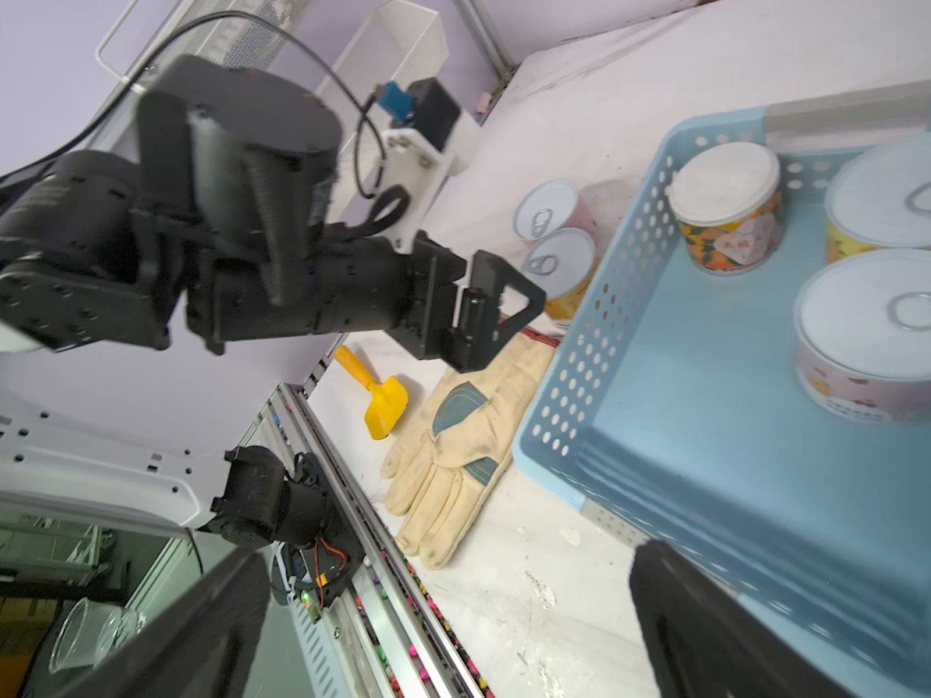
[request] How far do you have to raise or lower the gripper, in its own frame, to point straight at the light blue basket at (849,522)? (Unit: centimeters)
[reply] 10 down
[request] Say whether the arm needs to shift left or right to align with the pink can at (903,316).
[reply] right
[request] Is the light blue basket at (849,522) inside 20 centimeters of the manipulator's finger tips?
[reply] No.
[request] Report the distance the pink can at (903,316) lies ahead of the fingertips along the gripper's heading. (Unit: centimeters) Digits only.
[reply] 13
